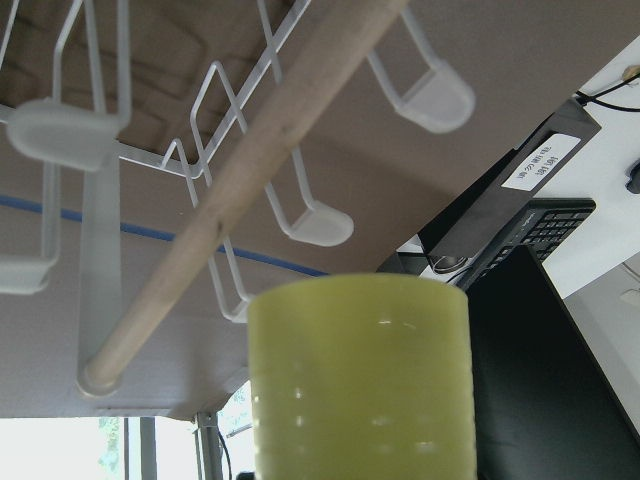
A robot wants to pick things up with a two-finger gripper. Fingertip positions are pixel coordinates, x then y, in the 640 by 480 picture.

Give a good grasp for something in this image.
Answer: [[358, 97], [461, 17]]

